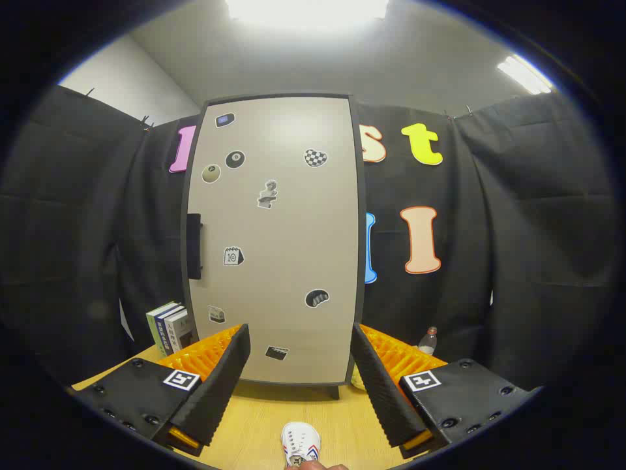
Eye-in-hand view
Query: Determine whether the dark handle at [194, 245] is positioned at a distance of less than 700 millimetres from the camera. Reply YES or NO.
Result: YES
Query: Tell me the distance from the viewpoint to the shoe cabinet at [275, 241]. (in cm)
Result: 40.1
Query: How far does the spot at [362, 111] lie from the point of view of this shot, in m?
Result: 0.899
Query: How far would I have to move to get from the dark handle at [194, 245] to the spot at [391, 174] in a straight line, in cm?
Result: 85.7
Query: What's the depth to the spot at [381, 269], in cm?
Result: 89.3
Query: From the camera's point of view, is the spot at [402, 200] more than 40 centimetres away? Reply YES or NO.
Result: YES
